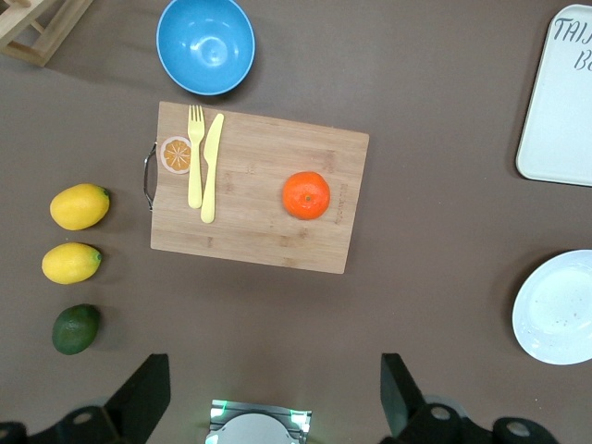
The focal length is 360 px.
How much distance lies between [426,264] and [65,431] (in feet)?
2.007

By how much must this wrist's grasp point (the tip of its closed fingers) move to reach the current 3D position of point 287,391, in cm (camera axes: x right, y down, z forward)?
(-1.2, 25.5, 52.0)

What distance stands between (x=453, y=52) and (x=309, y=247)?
386 mm

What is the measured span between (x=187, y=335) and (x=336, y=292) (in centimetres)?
28.1

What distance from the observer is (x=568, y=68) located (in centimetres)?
56.8

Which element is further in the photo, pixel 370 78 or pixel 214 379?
pixel 214 379

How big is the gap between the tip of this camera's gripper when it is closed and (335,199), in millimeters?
444

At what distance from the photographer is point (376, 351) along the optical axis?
67.1cm

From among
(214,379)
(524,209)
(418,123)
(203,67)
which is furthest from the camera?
(214,379)

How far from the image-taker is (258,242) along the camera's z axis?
23.69 inches

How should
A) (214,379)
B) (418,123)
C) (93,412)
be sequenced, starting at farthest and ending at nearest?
(214,379), (418,123), (93,412)

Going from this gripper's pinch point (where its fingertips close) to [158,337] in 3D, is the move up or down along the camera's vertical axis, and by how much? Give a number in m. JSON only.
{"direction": "down", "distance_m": 0.140}

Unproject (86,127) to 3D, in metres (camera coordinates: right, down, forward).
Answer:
(-0.336, -0.156, 0.561)

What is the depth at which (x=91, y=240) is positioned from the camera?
60.2 cm

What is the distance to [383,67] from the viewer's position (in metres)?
0.560

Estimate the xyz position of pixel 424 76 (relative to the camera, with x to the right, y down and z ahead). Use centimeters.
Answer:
(19.8, -23.7, 56.4)

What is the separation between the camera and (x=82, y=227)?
0.557 meters

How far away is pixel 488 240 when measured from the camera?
2.070 ft

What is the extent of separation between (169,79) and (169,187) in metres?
0.167

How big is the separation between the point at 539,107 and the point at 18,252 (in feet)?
2.956

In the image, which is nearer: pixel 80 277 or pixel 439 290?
pixel 80 277

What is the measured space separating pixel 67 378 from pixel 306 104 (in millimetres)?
657

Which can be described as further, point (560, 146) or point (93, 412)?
point (560, 146)

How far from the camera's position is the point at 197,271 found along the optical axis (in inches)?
24.48

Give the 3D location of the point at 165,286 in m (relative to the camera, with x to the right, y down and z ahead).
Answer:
(-0.234, 0.106, 0.626)

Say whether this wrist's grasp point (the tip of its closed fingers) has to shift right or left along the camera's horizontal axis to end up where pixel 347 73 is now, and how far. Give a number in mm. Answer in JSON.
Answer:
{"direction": "right", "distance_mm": 86}

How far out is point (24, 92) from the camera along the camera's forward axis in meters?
0.547
